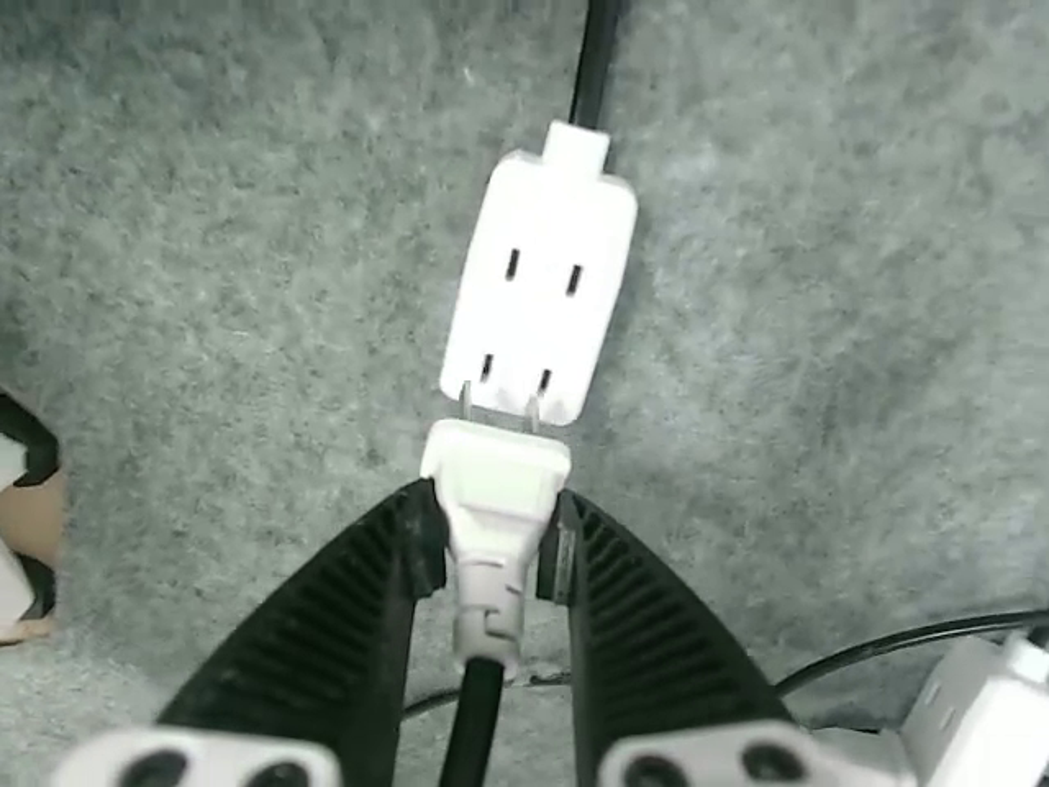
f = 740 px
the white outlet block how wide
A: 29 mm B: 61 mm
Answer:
A
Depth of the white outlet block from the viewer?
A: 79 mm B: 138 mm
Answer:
B
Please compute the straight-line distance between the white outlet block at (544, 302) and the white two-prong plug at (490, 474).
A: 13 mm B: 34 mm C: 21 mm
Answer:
B
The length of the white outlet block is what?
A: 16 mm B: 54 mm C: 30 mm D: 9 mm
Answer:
B
